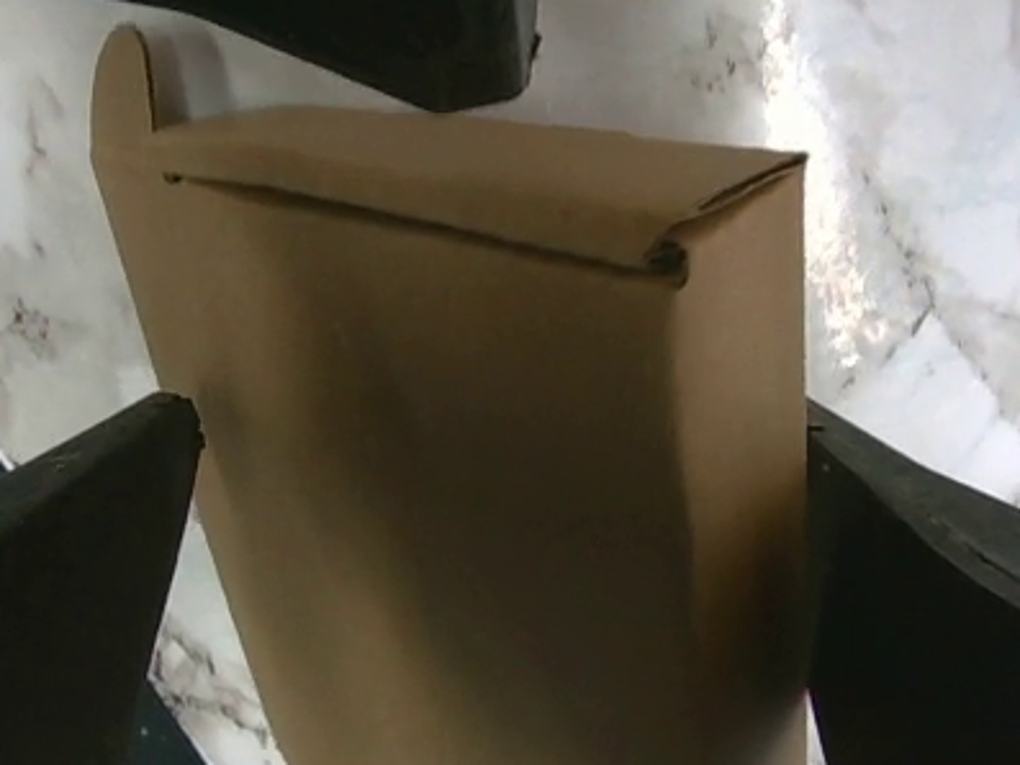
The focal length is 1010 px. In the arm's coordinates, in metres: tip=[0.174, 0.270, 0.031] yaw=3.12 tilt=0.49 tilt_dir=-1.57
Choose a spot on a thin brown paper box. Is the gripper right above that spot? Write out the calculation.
Thin brown paper box: pixel (486, 355)
Going straight down, the gripper lands at: (471, 415)
Offset right in the picture ≈ 0.004 m
Offset up in the picture ≈ 0.029 m
Picture right, in the arm's axes = (cos(yaw), sin(yaw)) = (cos(3.12), sin(3.12)) = (-1.000, 0.022)
Picture up, in the arm's axes = (-sin(yaw), cos(yaw)) = (-0.022, -1.000)
Move = offset right · picture right + offset up · picture up = 0.004 · (-1.000, 0.022) + 0.029 · (-0.022, -1.000) = (-0.005, -0.029) m
Goal = tip + move = (0.174, 0.270) + (-0.005, -0.029) = (0.169, 0.241) m
Distance to move = √((-0.005)² + (-0.029)²) = 0.029 m
Lined up (within 0.02 m)? 0.029 ≥ 0.02, so no
